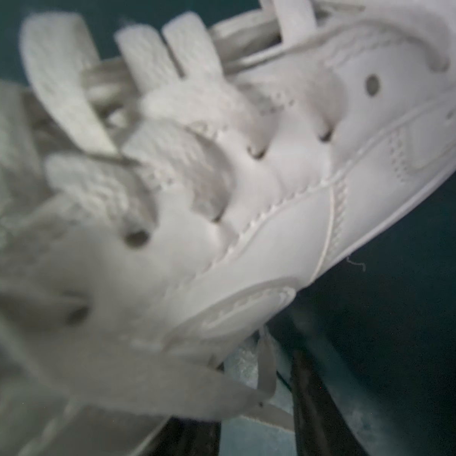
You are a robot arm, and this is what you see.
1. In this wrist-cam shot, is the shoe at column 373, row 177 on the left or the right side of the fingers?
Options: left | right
right
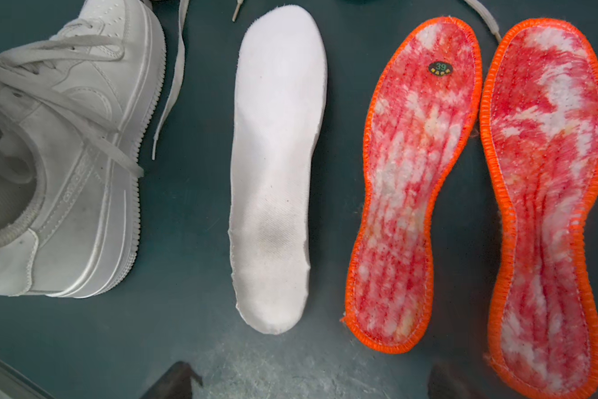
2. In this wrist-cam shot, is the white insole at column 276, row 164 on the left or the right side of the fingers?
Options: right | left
left
